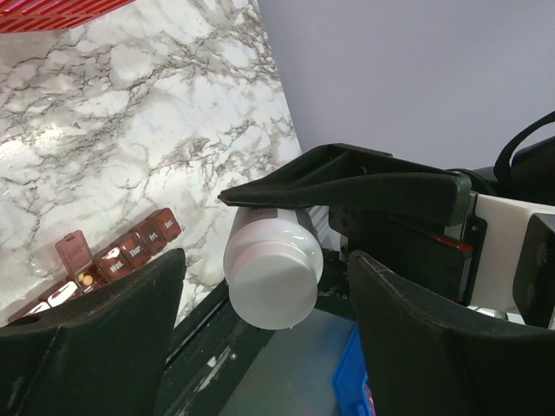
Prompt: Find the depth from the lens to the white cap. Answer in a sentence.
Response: From the lens, the white cap is about 146 mm away.

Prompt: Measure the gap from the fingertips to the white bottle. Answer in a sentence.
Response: Measured at the fingertips, my distance to the white bottle is 8 mm.

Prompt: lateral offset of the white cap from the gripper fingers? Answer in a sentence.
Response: The off-center distance of the white cap from the gripper centerline is 3 mm to the right.

